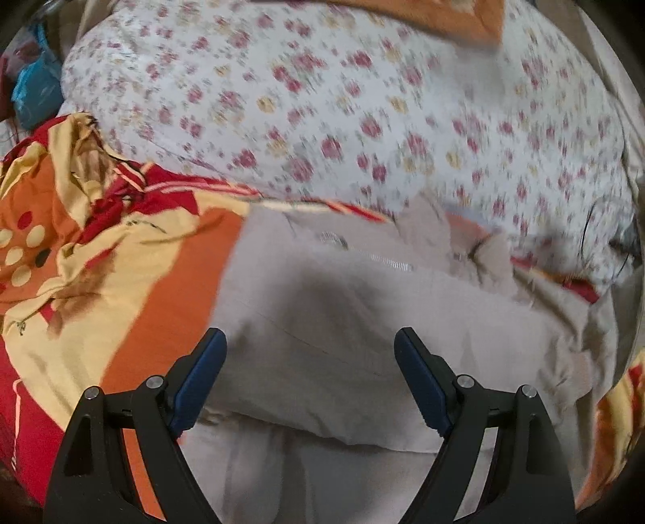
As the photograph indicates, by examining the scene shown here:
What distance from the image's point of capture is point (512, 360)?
0.534 feet

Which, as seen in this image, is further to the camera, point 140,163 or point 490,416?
point 140,163

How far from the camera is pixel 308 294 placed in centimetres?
18.7

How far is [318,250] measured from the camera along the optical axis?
22.3 centimetres

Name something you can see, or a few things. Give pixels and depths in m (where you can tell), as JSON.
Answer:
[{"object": "white floral quilt", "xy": [362, 101], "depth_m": 0.266}, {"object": "black cable", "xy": [583, 236]}, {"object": "beige zip jacket", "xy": [362, 323], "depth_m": 0.184}]

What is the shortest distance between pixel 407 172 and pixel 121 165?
1.452 feet

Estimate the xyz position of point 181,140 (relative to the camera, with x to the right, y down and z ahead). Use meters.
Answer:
(-0.189, -0.181, 0.296)

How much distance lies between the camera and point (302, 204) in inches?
12.17

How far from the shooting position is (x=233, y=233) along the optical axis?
0.258 m

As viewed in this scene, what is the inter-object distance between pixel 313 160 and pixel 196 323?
0.758 feet

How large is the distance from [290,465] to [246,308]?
0.109m

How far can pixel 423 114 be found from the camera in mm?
264

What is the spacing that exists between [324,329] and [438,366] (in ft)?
0.328

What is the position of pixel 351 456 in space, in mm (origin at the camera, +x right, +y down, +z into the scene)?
(25, 116, 116)

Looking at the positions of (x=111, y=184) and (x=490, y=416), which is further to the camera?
(x=111, y=184)

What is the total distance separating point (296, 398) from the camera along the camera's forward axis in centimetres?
12.7

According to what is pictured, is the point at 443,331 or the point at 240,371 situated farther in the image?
the point at 443,331

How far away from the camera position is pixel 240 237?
0.217m
